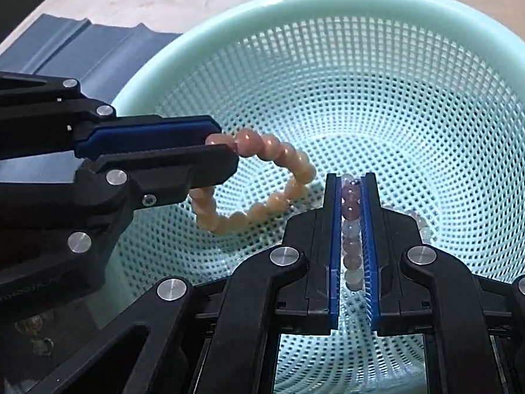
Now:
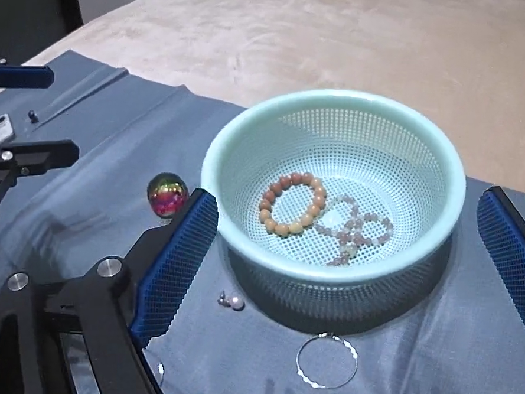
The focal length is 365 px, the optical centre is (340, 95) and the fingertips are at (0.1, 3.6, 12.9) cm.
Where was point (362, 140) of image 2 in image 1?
[383, 68]
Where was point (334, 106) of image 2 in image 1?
[333, 9]
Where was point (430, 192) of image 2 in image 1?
[509, 157]
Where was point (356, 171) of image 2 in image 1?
[375, 121]
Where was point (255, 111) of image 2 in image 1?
[202, 31]
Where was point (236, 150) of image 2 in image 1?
[166, 99]
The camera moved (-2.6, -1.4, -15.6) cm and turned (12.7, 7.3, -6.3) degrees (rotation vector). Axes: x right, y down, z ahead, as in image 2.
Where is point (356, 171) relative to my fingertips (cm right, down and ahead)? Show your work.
Match in image 1: (375, 121)
Lens distortion: small
Corrected for the turn = (375, 121) rotated by (-12.7, -7.3, 6.3) degrees = (321, 206)
Shift in x = 321 - 356 = -35 px
Pixels from centre = 321 - 340 = -19 px
Depth = (focal length · move right - pixels from centre · move ahead) / shift = (365 · (-2.6) - (-19) · (-15.6)) / (-35) = (-949 - 296.4) / (-35) = -1245.4 / (-35) = 35.6 cm
Right of the camera = (x - centre x) · depth / focal length = (356 - 340) · 35.6 / 365 = 1.6 cm
Down from the camera = (y - centre y) · depth / focal length = (171 - 95) · 35.6 / 365 = 7.4 cm
Offset = (right, down, depth) - fingertips = (1.6, 7.4, 35.6) - (0.1, 3.6, 12.9) = (1.5, 3.8, 22.7) cm
Between the fingers? no
